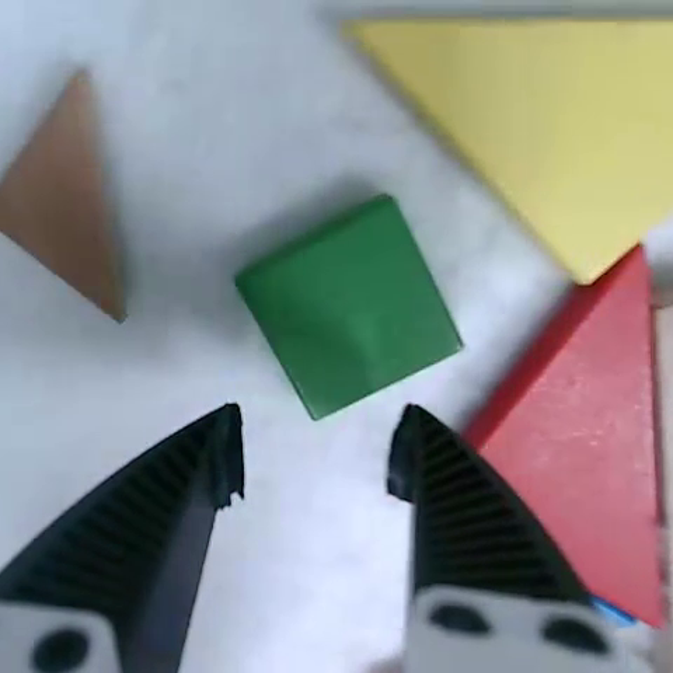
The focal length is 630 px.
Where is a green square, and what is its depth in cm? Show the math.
Location: (349, 307)
Opposite edges: (269, 346), (428, 268)
Apparent size = sqrt((428 - 269)^2 + (346 - 268)^2) = 177 px
Physical size ≈ 3.6 cm
Depth = focal length * physical size / apparent size = 630 * 3.6 / 177 = 12.8 cm
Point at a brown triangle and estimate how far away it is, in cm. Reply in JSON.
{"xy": [63, 196], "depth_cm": 11.9}
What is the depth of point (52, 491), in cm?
14.6
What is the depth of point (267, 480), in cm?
14.7
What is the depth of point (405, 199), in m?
0.129
